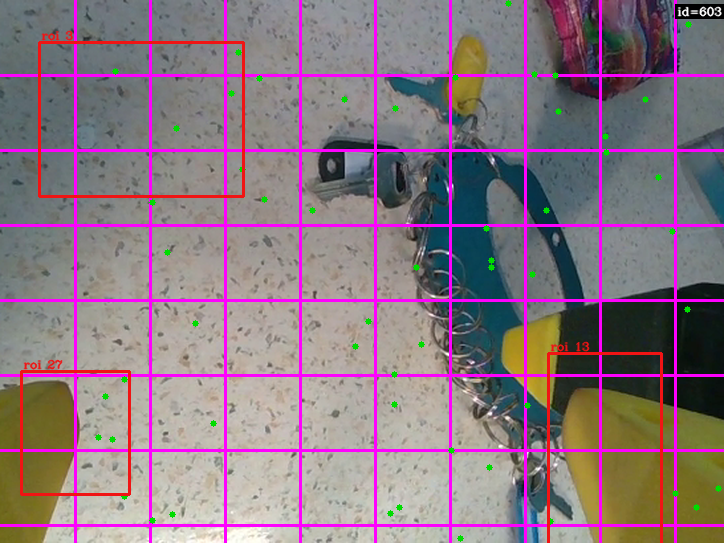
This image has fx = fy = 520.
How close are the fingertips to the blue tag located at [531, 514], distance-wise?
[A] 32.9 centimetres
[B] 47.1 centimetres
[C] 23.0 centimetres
C
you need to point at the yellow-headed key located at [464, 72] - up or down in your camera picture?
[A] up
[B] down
A
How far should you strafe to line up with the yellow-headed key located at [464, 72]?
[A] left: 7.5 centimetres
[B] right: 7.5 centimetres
B
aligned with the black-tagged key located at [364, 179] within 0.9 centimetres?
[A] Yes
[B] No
B
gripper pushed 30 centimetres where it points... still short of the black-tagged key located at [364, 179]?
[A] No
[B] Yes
A
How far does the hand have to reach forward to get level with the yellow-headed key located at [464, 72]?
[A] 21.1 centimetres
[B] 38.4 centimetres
A
